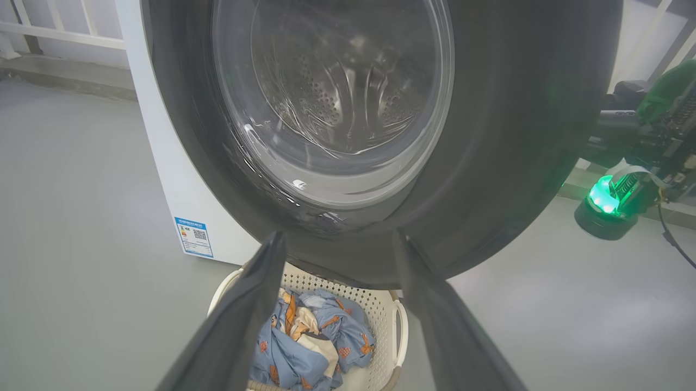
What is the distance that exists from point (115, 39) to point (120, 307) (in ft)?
3.66

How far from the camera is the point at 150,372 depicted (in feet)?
1.35

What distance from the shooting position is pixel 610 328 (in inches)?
23.60

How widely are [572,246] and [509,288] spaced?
35.2 centimetres

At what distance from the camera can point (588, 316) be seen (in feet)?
2.04

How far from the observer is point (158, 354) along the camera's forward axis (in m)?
0.43

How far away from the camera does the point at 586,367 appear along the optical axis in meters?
0.52

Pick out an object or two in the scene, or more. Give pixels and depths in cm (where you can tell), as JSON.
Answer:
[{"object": "steel drum", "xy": [337, 97]}, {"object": "white railing", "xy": [54, 33], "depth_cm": 100.5}]

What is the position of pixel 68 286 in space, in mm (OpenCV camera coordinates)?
(-537, 190, 490)

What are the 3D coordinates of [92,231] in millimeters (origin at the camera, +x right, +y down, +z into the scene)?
(-588, 101, 599)

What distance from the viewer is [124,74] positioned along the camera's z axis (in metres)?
1.15

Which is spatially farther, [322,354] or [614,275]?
[614,275]

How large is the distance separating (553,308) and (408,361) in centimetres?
40.1

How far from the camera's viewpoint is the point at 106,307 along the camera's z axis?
0.48 meters

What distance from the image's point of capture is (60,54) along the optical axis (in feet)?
3.66

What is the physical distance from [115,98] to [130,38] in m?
1.08

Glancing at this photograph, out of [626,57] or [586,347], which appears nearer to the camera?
[586,347]

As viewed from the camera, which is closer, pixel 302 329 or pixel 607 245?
pixel 302 329
